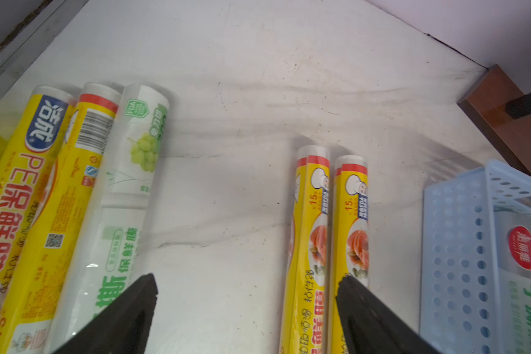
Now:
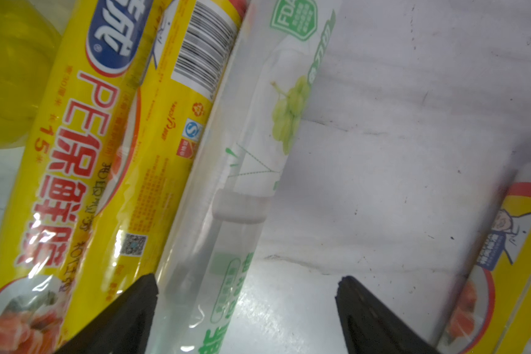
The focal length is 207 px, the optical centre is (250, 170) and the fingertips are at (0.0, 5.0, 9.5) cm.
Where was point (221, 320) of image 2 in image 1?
[114, 271]
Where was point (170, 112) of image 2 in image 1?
[75, 163]
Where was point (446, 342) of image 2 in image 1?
[288, 266]
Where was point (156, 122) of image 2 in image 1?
[67, 168]
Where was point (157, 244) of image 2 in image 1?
[71, 240]
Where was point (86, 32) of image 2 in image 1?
[24, 134]
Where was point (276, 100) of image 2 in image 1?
[131, 145]
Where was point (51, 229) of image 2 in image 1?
out of view
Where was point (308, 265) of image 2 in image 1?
[191, 243]
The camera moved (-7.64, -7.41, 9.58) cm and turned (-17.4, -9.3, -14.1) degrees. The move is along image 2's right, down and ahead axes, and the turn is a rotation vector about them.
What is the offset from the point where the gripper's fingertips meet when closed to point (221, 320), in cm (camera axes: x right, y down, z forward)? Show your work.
Match in image 1: (114, 271)
Lens distortion: small
Without the rotation = (114, 271) rotated by (17.4, 9.3, 14.1) degrees = (155, 171)
Parallax in y = 171 - 320 = -149 px
Pixels from centre = 171 - 170 = 1 px
Depth = (focal length * move down - pixels from centre * move ahead) / parallax = (207 * (-7.41) - 1 * 9.58) / (-149) = (-1533.87 - 9.58) / (-149) = -1543.45 / (-149) = 10.4 cm
Right of the camera: about -1.5 cm
Down from the camera: about 7.1 cm
From the fingertips = (right, down, depth) - fingertips = (-1.5, 7.1, 10.4) - (0.0, 5.0, 9.5) = (-1.5, 2.1, 0.9) cm
Between the fingers? no
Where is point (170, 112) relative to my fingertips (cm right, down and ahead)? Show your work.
Match in image 1: (75, 163)
Lens distortion: small
Without the rotation = (75, 163) rotated by (17.4, 9.3, 14.1) degrees = (128, 64)
Parallax in y = 64 - 112 = -48 px
Pixels from centre = 64 - 170 = -106 px
Depth = (focal length * move down - pixels from centre * move ahead) / parallax = (207 * (-7.41) - (-106) * 9.58) / (-48) = (-1533.87 - (-1015.48)) / (-48) = -518.39 / (-48) = 10.8 cm
Right of the camera: about -4.2 cm
Down from the camera: about -2.9 cm
From the fingertips = (right, down, depth) - fingertips = (-4.2, -2.9, 10.8) - (0.0, 5.0, 9.5) = (-4.2, -7.9, 1.3) cm
Between the fingers? no
